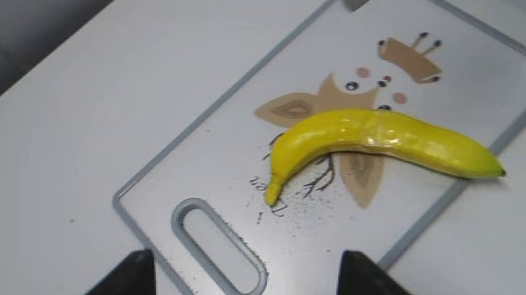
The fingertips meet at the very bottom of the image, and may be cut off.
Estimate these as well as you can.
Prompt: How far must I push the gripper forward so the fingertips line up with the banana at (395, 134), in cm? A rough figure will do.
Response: 25 centimeters.

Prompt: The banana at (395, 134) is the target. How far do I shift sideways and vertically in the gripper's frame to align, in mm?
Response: Right by 124 millimeters, then down by 31 millimeters.

